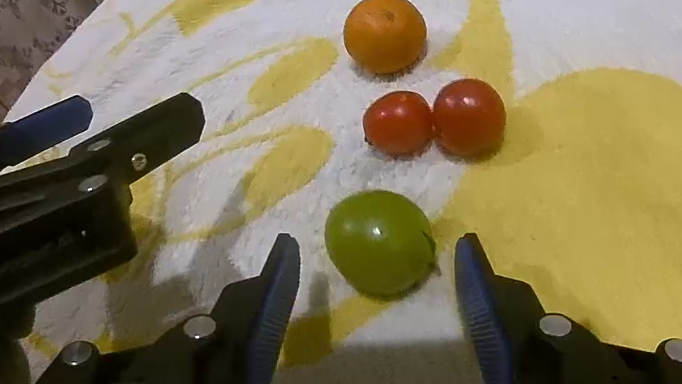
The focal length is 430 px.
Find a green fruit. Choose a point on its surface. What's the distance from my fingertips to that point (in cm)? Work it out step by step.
Where the fingertips would meet: at (376, 257), depth ≈ 12.9 cm
Green fruit: at (380, 242), depth ≈ 12.6 cm
Forward = object depth - fingertip depth = 12.6 - 12.9 = -0.3 cm
Right of the fingertips ≈ 0.1 cm
Down from the fingertips ≈ -0.5 cm
Straight-line distance = √(forward² + right² + down²) = √((-0.3)² + 0.1² + (-0.5)²) = 0.6 cm
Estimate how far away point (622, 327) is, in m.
0.108
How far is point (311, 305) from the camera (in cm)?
14.6
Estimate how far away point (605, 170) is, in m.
0.143
